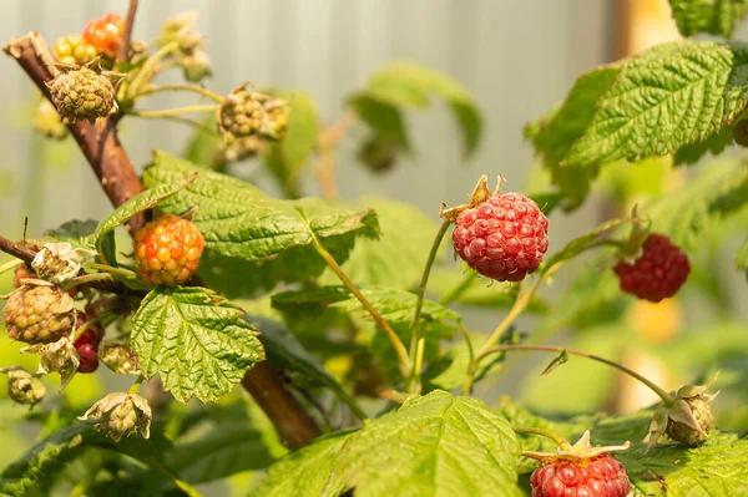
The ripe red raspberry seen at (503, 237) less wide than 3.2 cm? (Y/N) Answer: Y
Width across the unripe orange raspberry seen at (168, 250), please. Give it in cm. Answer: 1.4 cm
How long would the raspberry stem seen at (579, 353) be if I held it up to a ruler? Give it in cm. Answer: 4.0 cm
